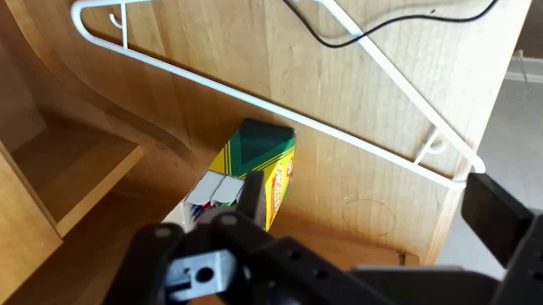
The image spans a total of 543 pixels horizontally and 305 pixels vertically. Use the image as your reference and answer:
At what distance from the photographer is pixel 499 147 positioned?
27.78 inches

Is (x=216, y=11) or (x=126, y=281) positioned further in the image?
(x=216, y=11)

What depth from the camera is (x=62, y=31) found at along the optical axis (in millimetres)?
395

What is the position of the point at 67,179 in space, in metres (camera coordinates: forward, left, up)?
(0.411, 0.218, -0.029)

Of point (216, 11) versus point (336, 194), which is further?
point (336, 194)

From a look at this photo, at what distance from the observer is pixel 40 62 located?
0.413 metres

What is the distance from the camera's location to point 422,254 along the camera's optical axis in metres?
0.422

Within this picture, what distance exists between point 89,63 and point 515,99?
0.861 m

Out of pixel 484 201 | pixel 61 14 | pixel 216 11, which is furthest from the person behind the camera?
pixel 61 14

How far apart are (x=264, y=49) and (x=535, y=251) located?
268 millimetres

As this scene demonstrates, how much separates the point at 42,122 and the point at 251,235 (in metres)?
0.473

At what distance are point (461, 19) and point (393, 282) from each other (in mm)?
225

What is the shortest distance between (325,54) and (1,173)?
261 millimetres

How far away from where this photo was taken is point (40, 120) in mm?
481

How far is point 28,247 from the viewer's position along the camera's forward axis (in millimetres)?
315

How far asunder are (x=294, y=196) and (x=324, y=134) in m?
0.106

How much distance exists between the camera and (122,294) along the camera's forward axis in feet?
0.286

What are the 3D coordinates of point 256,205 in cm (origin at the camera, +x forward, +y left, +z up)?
(12.9, 0.5, -1.8)

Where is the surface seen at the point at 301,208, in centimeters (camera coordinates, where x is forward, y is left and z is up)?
(44.9, -3.7, -6.8)

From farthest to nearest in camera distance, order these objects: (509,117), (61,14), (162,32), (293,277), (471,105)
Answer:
(509,117), (61,14), (162,32), (471,105), (293,277)

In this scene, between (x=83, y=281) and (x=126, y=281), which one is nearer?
(x=126, y=281)

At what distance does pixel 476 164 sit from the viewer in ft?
1.030

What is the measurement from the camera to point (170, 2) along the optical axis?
325 mm
